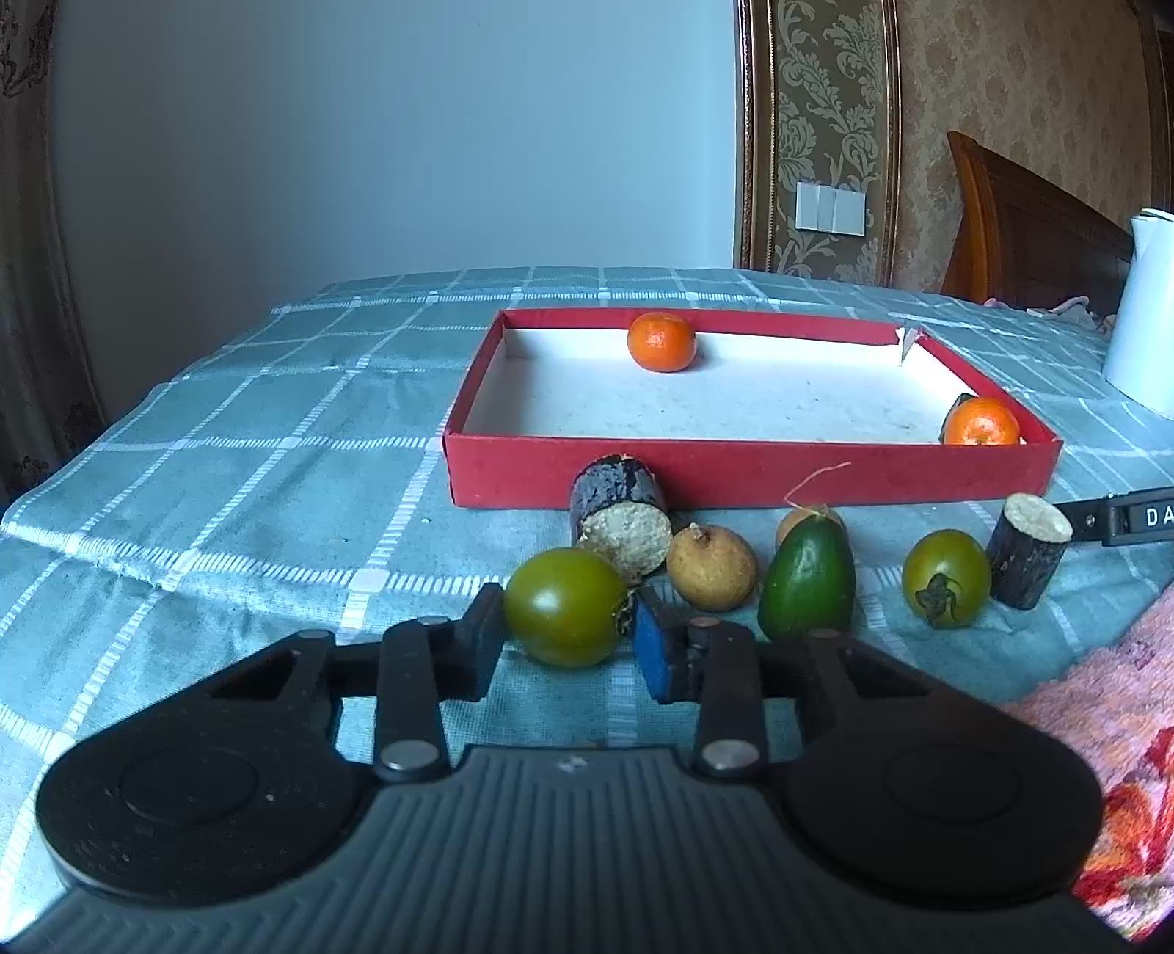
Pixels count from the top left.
If I put my fingers on the left side of the upright dark cylinder @ 1028,551, from the camera's view, are they between the upright dark cylinder @ 1028,551 and the green tomato @ 567,606?
yes
If the green avocado @ 808,588 were in the middle of the frame, which direction, right or left, would the camera turn to put the green tomato @ 567,606 there instead?
left
Which direction should a lid resting on the dark cut cylinder @ 622,514 be shifted in the image to cover the green avocado @ 808,588 instead, left or right?
right
If this image were shown on a transparent display and viewed from its front, is the dark cut cylinder @ 622,514 to the left or right of the upright dark cylinder @ 1028,551?
left
